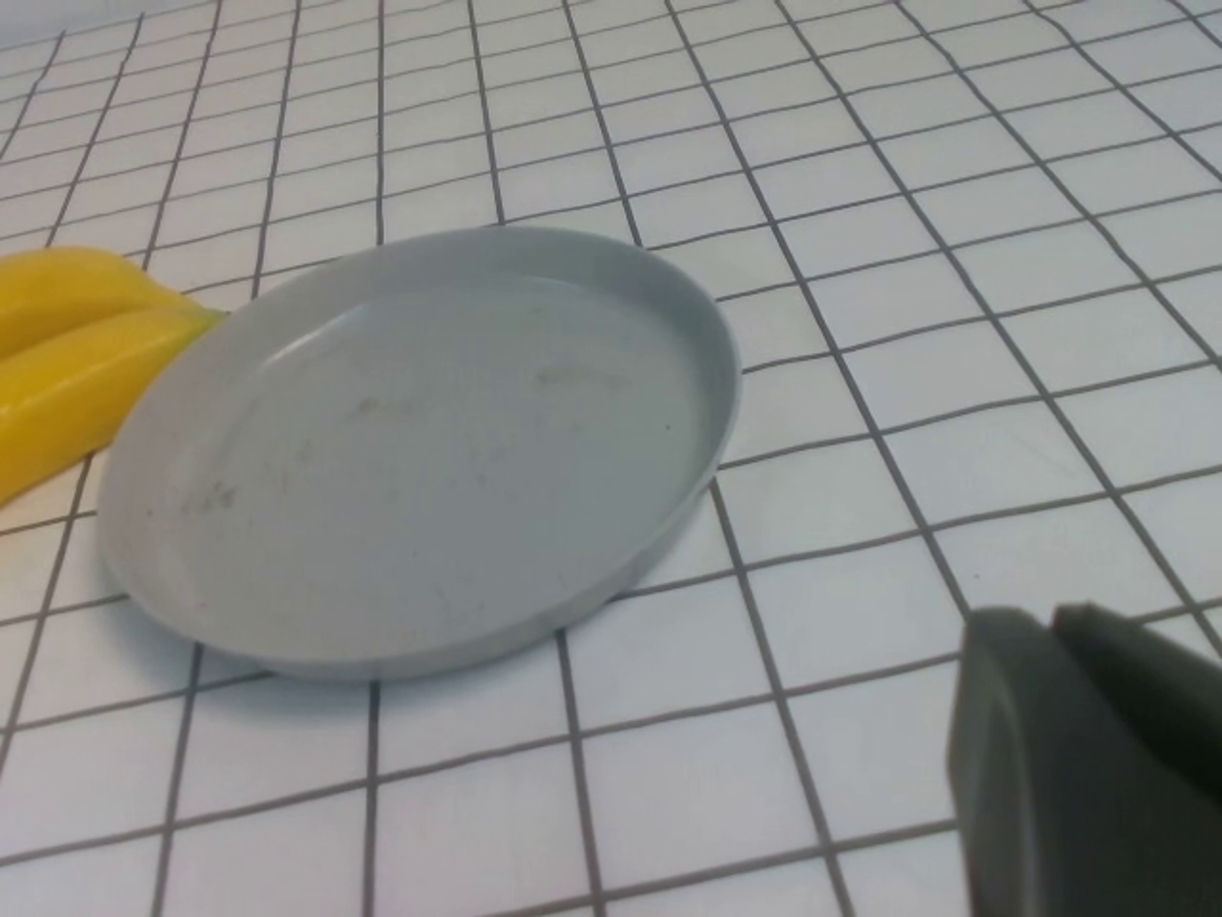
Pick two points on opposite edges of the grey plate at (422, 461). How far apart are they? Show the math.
Physical span: about 18.7 cm
Edges: (102, 557), (736, 359)
Apparent span = sqrt((736 - 102)^2 + (557 - 359)^2) = 664 px
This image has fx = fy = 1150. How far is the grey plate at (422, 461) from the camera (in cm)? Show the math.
Distance = focal length * physical span / apparent span = 1150 * 18.7 / 664 = 32.4 cm
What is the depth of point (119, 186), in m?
0.54
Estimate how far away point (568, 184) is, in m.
0.47
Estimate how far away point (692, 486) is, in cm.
31.2
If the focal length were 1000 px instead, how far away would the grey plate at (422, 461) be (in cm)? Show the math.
Distance = focal length * physical span / apparent span = 1000 * 18.7 / 664 = 28.2 cm
